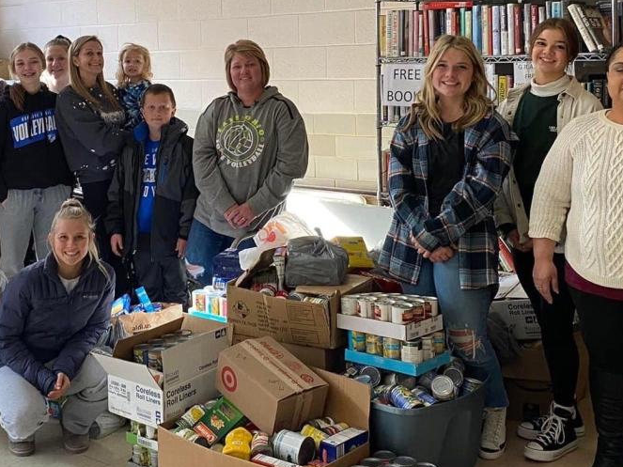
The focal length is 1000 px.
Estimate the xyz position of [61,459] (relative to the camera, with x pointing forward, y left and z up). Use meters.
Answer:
(3.52, 0.90, -0.81)

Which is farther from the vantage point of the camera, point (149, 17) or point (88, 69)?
point (149, 17)

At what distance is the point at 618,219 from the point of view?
2.90 metres

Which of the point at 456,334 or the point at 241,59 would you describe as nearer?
the point at 456,334

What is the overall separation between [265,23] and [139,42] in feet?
3.38

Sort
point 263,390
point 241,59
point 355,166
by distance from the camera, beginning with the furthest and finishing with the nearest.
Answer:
1. point 355,166
2. point 241,59
3. point 263,390

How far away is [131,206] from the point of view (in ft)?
14.4

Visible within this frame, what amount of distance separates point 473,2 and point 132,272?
204 cm

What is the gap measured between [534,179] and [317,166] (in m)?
2.34

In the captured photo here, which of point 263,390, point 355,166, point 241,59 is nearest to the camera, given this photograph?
point 263,390

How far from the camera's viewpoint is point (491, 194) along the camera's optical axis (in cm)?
327

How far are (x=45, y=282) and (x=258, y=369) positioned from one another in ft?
3.01

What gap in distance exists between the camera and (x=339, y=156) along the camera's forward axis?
18.2ft

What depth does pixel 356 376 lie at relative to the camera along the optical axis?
10.8 feet

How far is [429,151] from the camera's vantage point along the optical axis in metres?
3.35

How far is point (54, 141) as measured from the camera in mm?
4438

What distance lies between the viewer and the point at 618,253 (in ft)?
9.55

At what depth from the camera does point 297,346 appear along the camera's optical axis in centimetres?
345

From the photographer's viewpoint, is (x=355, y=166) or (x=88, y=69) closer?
(x=88, y=69)

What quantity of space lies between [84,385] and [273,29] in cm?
278

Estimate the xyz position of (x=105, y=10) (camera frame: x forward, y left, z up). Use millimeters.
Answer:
(6501, 1345, 1454)

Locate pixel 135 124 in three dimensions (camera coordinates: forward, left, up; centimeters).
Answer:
(442, 78, 48)

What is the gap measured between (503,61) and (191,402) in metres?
2.30
